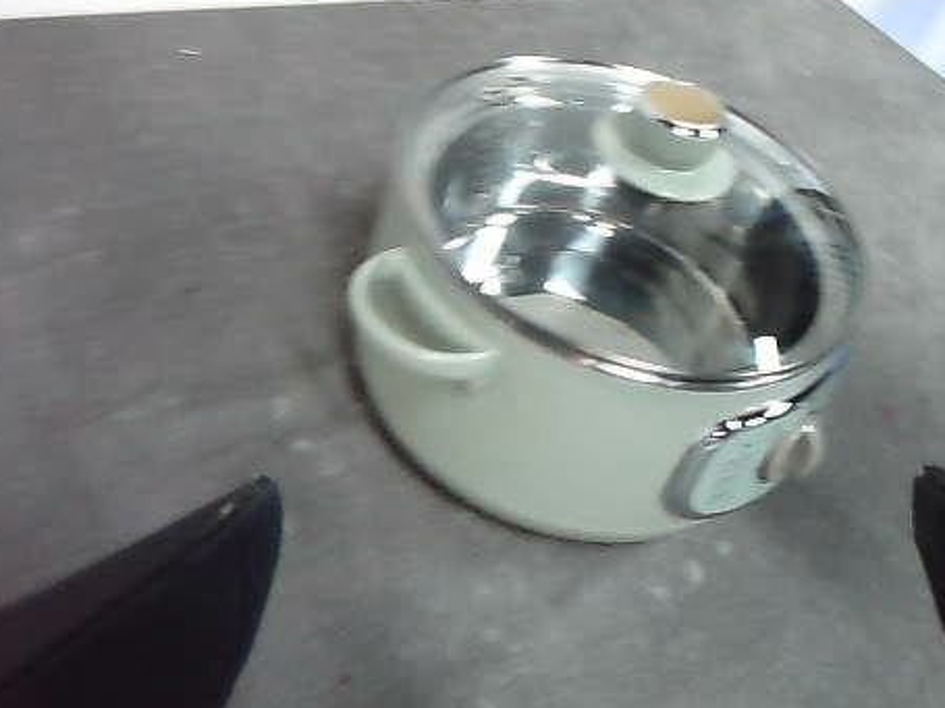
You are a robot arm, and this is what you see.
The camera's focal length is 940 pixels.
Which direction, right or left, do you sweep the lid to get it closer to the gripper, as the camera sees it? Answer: left
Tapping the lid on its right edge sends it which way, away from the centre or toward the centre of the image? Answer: toward the centre
